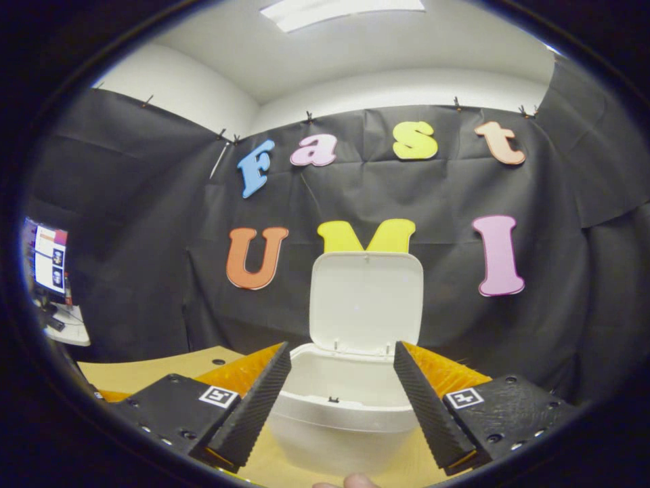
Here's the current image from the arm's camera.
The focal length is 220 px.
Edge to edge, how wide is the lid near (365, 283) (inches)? about 7.4 in
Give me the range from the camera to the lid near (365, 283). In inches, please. about 13.7 in
